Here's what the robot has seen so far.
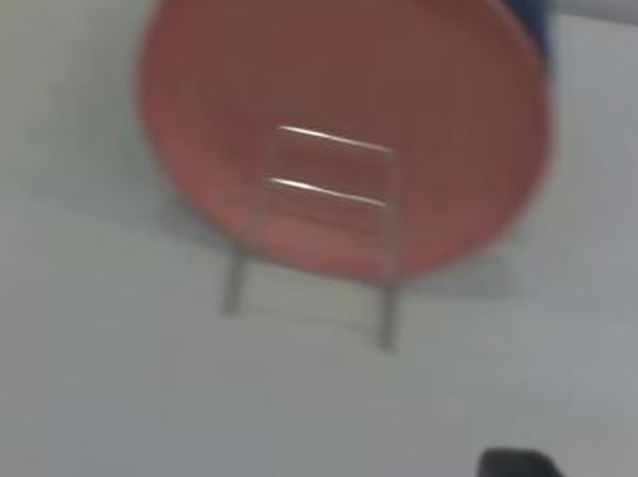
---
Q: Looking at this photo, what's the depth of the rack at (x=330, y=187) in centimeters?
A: I'd estimate 56.8 cm.
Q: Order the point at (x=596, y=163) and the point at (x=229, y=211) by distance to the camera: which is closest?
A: Closer: the point at (x=229, y=211)
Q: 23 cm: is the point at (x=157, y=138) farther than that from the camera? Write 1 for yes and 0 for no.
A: 1
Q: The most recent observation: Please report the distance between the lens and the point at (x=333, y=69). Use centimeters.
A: Approximately 51.2 cm.
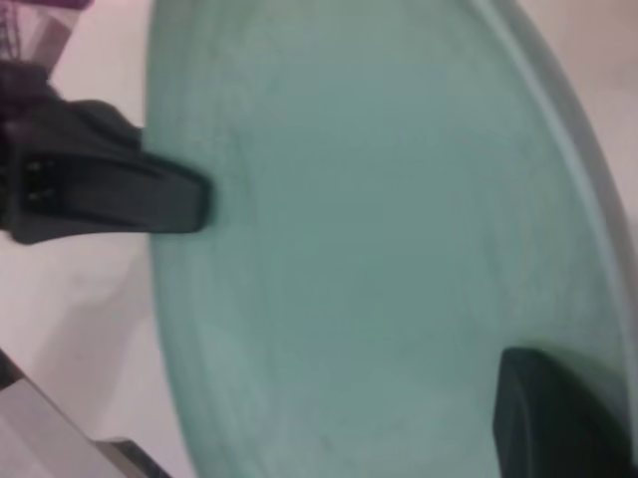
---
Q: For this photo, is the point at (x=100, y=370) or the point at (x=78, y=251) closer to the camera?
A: The point at (x=100, y=370) is closest.
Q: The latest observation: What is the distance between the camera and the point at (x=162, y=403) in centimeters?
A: Roughly 48.4 cm from the viewpoint.
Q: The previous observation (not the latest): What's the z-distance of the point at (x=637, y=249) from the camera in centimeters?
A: Maybe 62.8 cm.
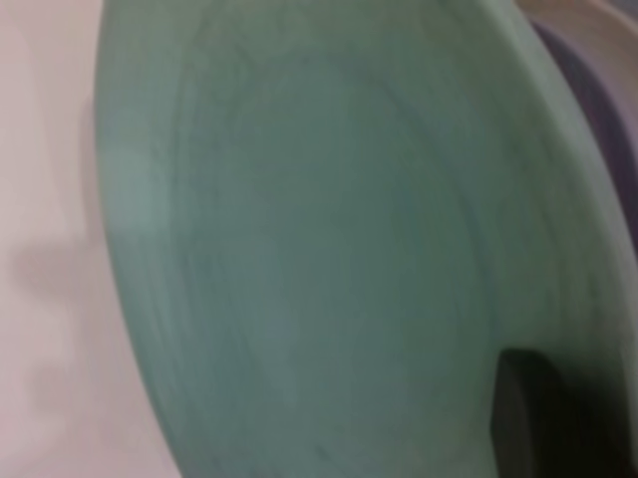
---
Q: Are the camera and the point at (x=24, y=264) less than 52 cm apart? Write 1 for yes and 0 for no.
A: 1
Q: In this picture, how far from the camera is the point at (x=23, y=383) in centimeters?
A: It's roughly 33.9 cm from the lens.
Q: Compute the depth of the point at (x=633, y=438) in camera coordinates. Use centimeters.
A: I'd say 10.6 cm.
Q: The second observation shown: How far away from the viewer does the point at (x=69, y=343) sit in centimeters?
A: Looks like 59.4 cm.
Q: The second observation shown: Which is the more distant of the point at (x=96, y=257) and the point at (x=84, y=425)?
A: The more distant is the point at (x=96, y=257).
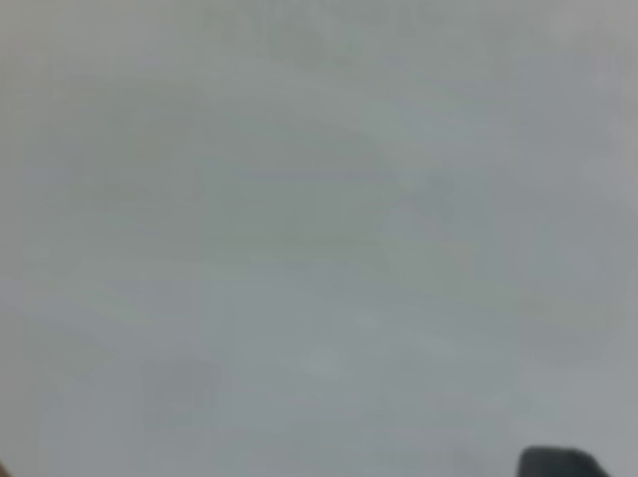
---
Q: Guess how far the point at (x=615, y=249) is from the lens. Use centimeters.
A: It's roughly 45.8 cm from the lens.
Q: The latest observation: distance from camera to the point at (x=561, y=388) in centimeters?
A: I'd estimate 43.3 cm.
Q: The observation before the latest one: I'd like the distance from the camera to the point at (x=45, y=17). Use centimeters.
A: I'd estimate 34.3 cm.
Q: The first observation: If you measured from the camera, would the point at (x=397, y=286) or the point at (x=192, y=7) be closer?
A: The point at (x=192, y=7), I think.
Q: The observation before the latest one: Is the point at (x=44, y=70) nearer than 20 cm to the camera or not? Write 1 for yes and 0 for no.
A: 0
